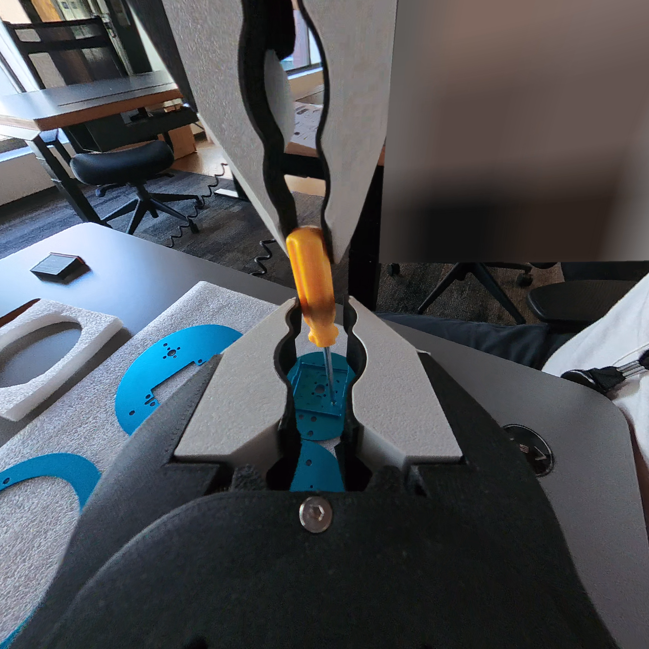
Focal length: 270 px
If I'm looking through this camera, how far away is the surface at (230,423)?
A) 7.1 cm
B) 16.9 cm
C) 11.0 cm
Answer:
A
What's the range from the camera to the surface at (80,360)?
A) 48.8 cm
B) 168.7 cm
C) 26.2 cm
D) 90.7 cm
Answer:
C
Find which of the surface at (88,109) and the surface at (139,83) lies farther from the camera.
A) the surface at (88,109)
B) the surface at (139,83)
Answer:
B
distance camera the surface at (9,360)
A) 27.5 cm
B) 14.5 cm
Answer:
A
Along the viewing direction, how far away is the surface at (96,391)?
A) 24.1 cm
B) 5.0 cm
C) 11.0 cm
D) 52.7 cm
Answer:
A
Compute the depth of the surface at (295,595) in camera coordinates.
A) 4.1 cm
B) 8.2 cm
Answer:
A
